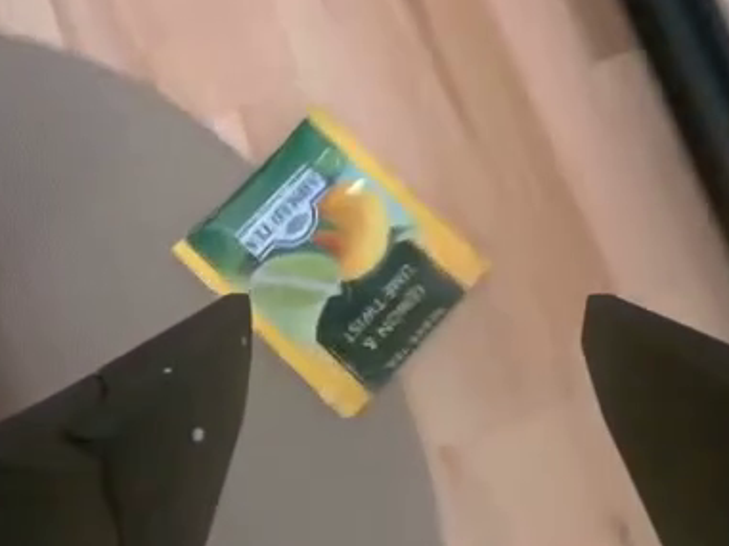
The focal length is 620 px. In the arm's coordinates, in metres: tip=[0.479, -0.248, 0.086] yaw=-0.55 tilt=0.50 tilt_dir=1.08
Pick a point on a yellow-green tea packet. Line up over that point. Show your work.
Yellow-green tea packet: pixel (322, 240)
Spot straight below the gripper: (411, 311)
Error right in the image ≈ -0.027 m
Error up in the image ≈ 0.022 m
Image right, in the arm's axes = (cos(yaw), sin(yaw)) = (cos(-0.55), sin(-0.55)) = (0.853, -0.523)
Image up, in the arm's axes = (-sin(yaw), cos(yaw)) = (0.523, 0.853)
Move = error right * image right + error up * image up = -0.027 * (0.853, -0.523) + 0.022 * (0.523, 0.853) = (-0.012, 0.033) m
Goal = tip + move = (0.479, -0.248) + (-0.012, 0.033) = (0.467, -0.215) m
Distance to move = sqrt((-0.012)^2 + 0.033^2) = 0.035 m
Lined up before moving (within 0.02 m)? 0.035 >= 0.02, so no
